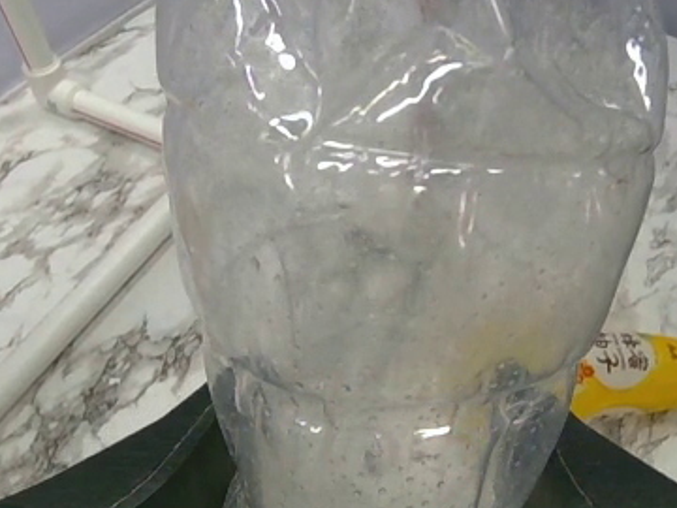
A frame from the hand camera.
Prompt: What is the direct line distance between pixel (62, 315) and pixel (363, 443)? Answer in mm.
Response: 521 millimetres

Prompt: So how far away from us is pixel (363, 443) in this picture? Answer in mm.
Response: 75 millimetres

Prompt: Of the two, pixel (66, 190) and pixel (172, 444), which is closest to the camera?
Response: pixel (172, 444)

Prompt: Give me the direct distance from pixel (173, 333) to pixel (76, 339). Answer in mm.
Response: 71 millimetres

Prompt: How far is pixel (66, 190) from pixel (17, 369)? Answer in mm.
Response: 189 millimetres

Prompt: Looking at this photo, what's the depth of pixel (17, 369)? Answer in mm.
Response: 528 millimetres

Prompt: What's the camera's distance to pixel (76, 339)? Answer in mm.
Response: 567 millimetres

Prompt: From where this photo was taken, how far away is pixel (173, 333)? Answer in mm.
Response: 568 millimetres

